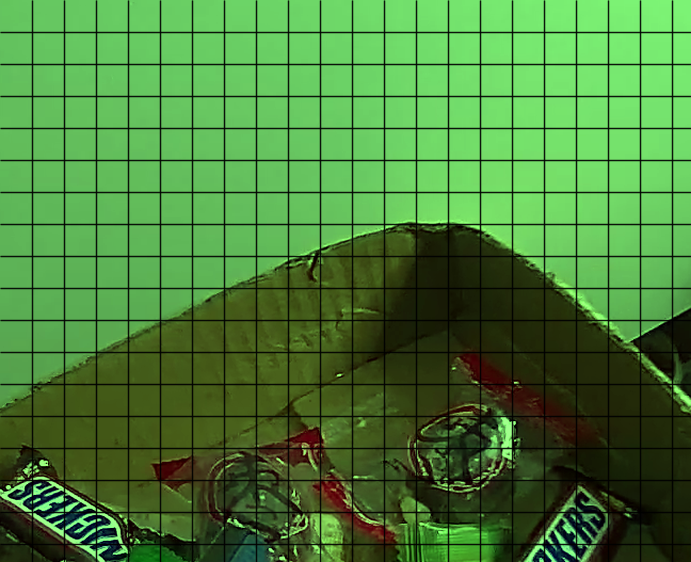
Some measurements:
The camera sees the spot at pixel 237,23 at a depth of 8.2 in.
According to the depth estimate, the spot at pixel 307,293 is 10.0 in from the camera.
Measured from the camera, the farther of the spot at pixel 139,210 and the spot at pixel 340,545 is the spot at pixel 139,210.
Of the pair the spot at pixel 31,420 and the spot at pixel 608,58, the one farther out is the spot at pixel 608,58.
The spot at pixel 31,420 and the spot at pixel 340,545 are 4.8 in apart.
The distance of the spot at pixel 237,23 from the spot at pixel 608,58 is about 7.0 in.
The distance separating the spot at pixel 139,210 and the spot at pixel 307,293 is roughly 2.8 in.
